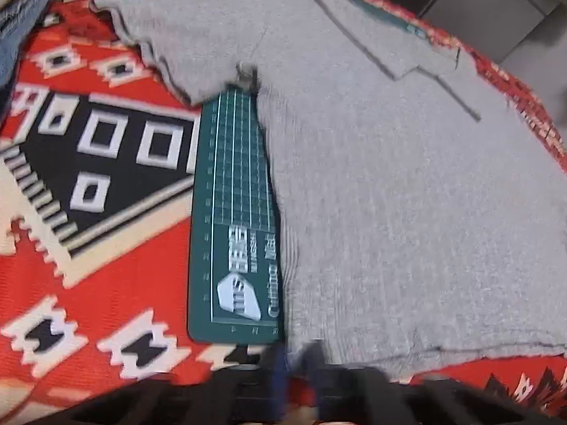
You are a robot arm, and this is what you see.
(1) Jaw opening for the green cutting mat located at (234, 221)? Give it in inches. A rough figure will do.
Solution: Approximately 2 inches.
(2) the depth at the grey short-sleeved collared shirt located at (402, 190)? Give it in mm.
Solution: It's 257 millimetres away.
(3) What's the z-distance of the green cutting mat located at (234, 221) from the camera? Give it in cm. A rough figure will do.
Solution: That's 19 centimetres.
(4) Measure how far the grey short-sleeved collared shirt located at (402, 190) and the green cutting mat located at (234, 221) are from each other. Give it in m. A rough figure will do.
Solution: Approximately 0.13 metres.
